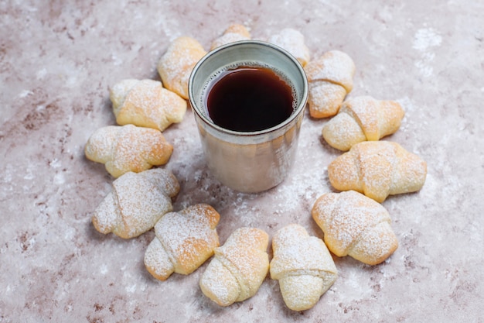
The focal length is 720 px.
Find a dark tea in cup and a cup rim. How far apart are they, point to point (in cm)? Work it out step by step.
Dark tea in cup: pixel (249, 99), depth ~ 52.7 cm
Cup rim: pixel (250, 132), depth ~ 48.1 cm
Offset across the image ~ 2.6 cm
Depth offset = 52.7 - 48.1 = 4.6 cm
Distance = sqrt(offset across the image**2 + depth offset**2) = sqrt(2.6**2 + 4.6**2) = 5.3 cm
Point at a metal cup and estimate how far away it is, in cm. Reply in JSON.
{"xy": [249, 147], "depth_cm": 49.6}
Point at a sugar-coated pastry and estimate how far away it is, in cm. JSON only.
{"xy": [378, 170], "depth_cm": 53.2}
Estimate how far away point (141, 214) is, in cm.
53.2
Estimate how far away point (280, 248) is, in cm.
52.3
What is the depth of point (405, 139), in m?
0.57
